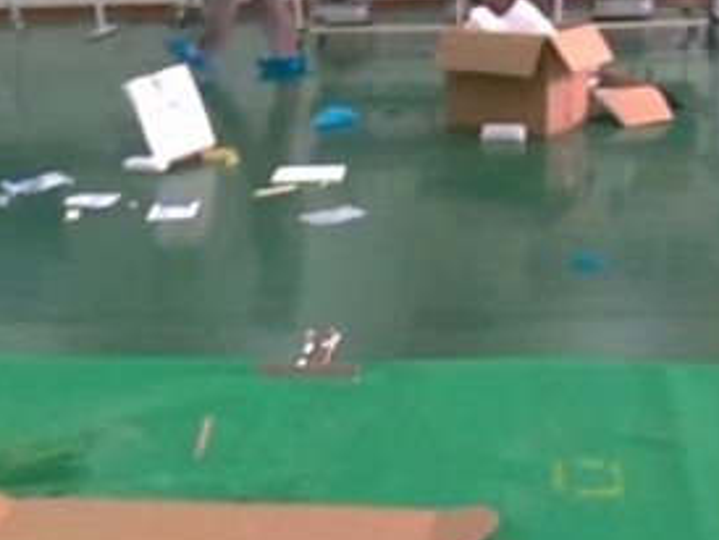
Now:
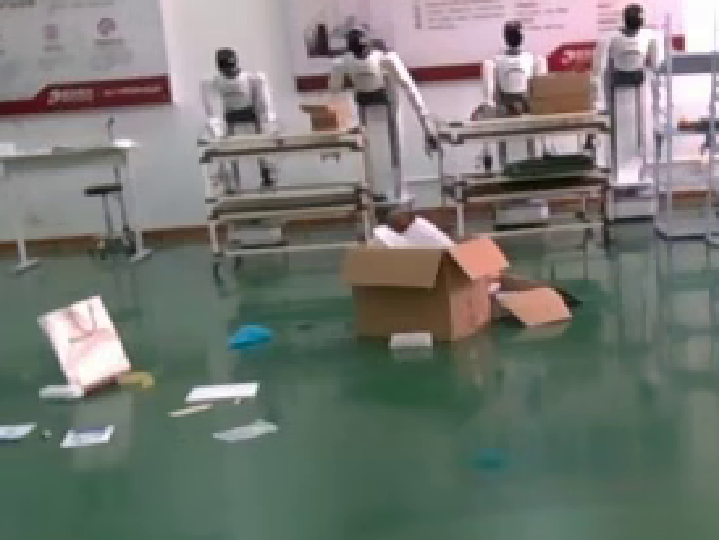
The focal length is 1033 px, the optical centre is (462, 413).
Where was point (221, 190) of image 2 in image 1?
out of view
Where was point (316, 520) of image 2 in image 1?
[403, 310]
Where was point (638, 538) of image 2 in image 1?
out of view
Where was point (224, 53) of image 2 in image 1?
out of view
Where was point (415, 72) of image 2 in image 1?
out of view
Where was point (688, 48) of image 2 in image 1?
out of view
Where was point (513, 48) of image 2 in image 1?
out of view
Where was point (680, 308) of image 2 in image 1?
out of view
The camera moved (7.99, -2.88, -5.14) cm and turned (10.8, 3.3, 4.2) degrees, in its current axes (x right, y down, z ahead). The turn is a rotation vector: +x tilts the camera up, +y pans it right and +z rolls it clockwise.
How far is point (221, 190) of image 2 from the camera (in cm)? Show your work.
Same point in image 1: out of view, so can't triangulate
Depth by eye ≈ 658.0 cm
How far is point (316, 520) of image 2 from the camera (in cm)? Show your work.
Same point in image 1: (403, 310)
Lens distortion: small
Corrected for the turn = (403, 310) rotated by (-10.8, -3.3, -4.2) degrees = (343, 512)
Disparity in x = 343 - 316 = 27 px
Pixels from centre = 343 - 462 = -119 px
Depth = (focal length × move right - pixels from centre × move ahead) / disparity = (1033 × 7.99 - (-119) × (-5.14)) / 27 = (8253.67 - 611.66) / 27 = 7642.01 / 27 = 283.0 cm
